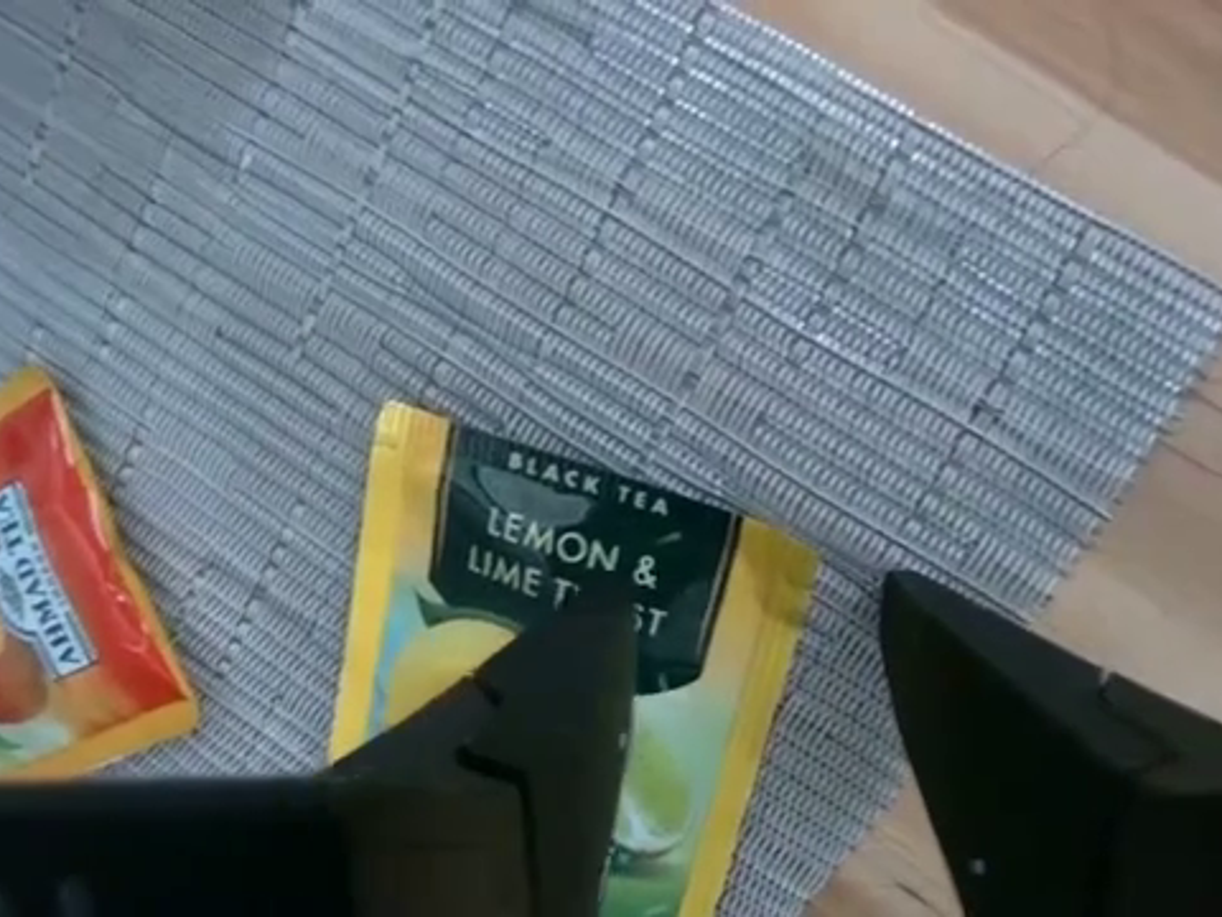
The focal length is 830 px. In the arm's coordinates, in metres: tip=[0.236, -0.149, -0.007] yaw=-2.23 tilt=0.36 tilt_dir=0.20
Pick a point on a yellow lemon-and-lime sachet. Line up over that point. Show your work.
Yellow lemon-and-lime sachet: at (681, 701)
Where the gripper would land: (779, 594)
Error right in the picture ≈ -0.014 m
Error up in the picture ≈ -0.017 m
Picture right, in the arm's axes = (cos(yaw), sin(yaw)) = (cos(-2.23), sin(-2.23)) = (-0.612, -0.790)
Picture up, in the arm's axes = (-sin(yaw), cos(yaw)) = (0.790, -0.612)
Move = error right × picture right + error up × picture up = -0.014 × (-0.612, -0.790) + (-0.017) × (0.790, -0.612) = (-0.005, 0.021) m
New position = tip + move = (0.236, -0.149) + (-0.005, 0.021) = (0.231, -0.128) m
Distance to move = √((-0.005)² + 0.021²) = 0.022 m
Lined up before the move (within 0.02 m)? 0.022 ≥ 0.02, so no
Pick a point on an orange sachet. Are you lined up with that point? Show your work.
Orange sachet: at (6, 599)
Where the gripper would land: (779, 594)
Error right in the picture ≈ -0.135 m
Error up in the picture ≈ -0.011 m
Picture right, in the arm's axes = (cos(yaw), sin(yaw)) = (cos(-2.23), sin(-2.23)) = (-0.612, -0.790)
Picture up, in the arm's axes = (-sin(yaw), cos(yaw)) = (0.790, -0.612)
Move = error right × picture right + error up × picture up = -0.135 × (-0.612, -0.790) + (-0.011) × (0.790, -0.612) = (0.074, 0.113) m
New position = tip + move = (0.236, -0.149) + (0.074, 0.113) = (0.310, -0.036) m
Distance to move = √(0.074² + 0.113²) = 0.135 m
Lined up (within 0.02 m)? 0.135 ≥ 0.02, so no
